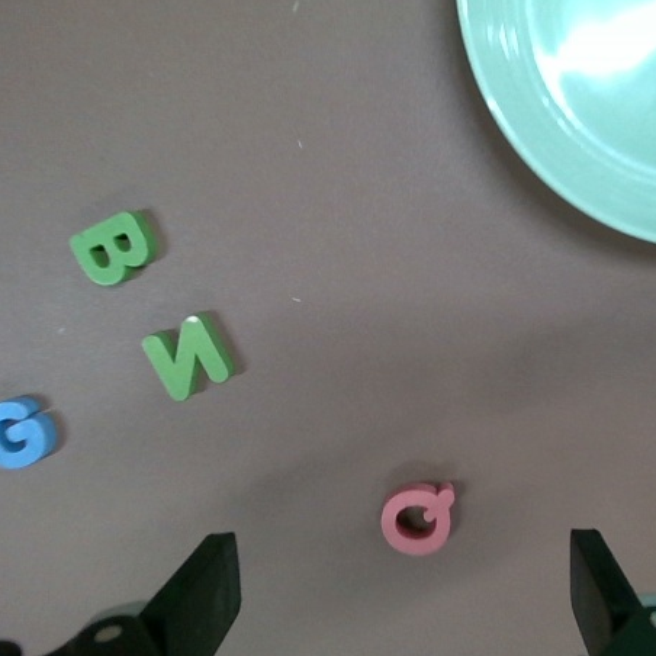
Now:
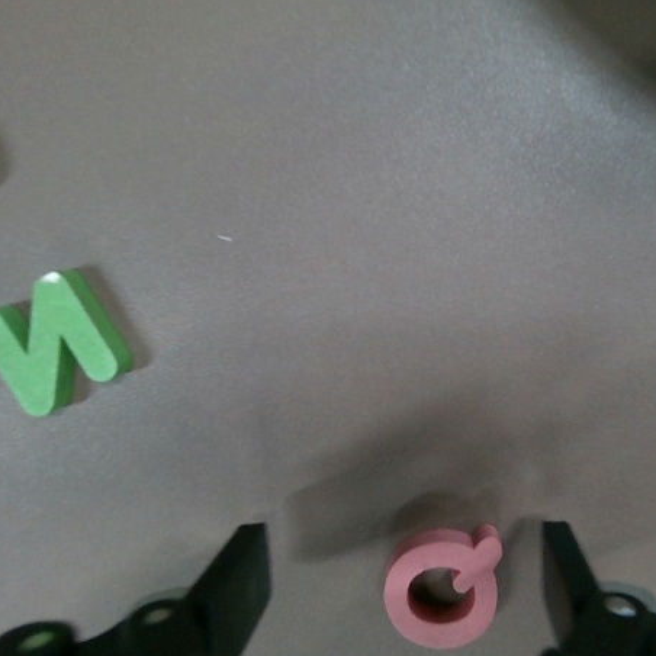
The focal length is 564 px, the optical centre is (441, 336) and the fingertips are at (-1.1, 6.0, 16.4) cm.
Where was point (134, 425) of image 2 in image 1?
[233, 408]
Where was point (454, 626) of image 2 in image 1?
[423, 541]
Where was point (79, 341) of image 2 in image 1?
[206, 357]
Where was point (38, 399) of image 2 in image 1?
[179, 391]
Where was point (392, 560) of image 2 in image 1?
[386, 499]
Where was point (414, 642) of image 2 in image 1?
[398, 550]
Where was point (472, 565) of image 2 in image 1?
[435, 505]
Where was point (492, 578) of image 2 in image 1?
[447, 513]
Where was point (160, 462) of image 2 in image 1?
[248, 431]
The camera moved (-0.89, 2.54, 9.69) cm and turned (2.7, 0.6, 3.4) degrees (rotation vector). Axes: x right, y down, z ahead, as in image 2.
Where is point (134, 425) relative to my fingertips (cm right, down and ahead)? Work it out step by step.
Same point in image 1: (233, 408)
Lens distortion: small
Without the rotation = (233, 408) rotated by (-2.7, -0.6, -3.4) degrees = (230, 448)
Shift in x = 230 - 134 = 96 px
Pixels from centre = 230 - 441 = -211 px
Depth = (focal length * move right - pixels from centre * move ahead) / shift = (564 * (-0.89) - (-211) * 9.69) / 96 = (-501.96 - (-2044.59)) / 96 = 1542.63 / 96 = 16.1 cm
Right of the camera = (x - centre x) * depth / focal length = (134 - 441) * 16.1 / 564 = -8.8 cm
Down from the camera = (y - centre y) * depth / focal length = (425 - 336) * 16.1 / 564 = 2.5 cm
From the fingertips = (right, down, depth) - fingertips = (-8.8, 2.5, 16.1) - (-1.1, 6.0, 16.4) = (-7.7, -3.5, -0.3) cm
Between the fingers? no
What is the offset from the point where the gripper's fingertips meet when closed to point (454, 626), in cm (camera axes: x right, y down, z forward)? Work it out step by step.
Same point in image 1: (423, 541)
Lens distortion: small
Without the rotation = (423, 541) rotated by (-2.7, -0.6, -3.4) degrees = (430, 573)
Shift in y = 573 - 626 = -53 px
Pixels from centre = 573 - 336 = 237 px
Depth = (focal length * move down - pixels from centre * move ahead) / shift = (564 * 2.54 - 237 * 9.69) / (-53) = (1432.56 - 2296.53) / (-53) = -863.97 / (-53) = 16.3 cm
Right of the camera = (x - centre x) * depth / focal length = (454 - 441) * 16.3 / 564 = 0.4 cm
Down from the camera = (y - centre y) * depth / focal length = (626 - 336) * 16.3 / 564 = 8.4 cm
From the fingertips = (right, down, depth) - fingertips = (0.4, 8.4, 16.3) - (-1.1, 6.0, 16.4) = (1.5, 2.4, -0.1) cm
Between the fingers? no
